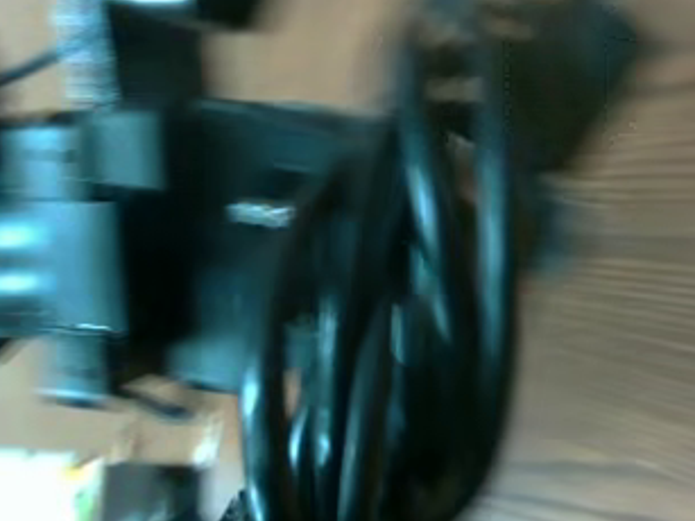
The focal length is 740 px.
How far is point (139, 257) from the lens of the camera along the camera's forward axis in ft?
0.513

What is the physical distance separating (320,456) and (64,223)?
0.090m

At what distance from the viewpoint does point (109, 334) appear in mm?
152

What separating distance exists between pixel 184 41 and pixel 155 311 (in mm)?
74

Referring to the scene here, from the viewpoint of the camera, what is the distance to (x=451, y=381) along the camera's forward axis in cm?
9.2

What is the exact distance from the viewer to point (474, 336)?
0.093 metres

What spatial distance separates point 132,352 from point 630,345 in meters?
0.214

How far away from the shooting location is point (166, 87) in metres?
0.185

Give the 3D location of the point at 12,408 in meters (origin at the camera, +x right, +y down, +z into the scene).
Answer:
(-0.400, 0.177, 0.869)

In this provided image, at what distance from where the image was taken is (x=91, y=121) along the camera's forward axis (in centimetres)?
15.0

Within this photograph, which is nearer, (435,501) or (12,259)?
(435,501)

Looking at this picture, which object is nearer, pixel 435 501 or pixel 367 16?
pixel 435 501

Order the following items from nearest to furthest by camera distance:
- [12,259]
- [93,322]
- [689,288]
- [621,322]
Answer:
[93,322] < [12,259] < [689,288] < [621,322]

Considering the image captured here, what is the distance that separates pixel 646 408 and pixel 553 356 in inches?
2.40

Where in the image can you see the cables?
[392,313]

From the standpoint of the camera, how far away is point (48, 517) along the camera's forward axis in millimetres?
3504

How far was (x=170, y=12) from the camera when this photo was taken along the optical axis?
17.2cm

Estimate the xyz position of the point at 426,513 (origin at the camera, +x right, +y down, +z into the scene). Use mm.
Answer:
(10, 31, 90)
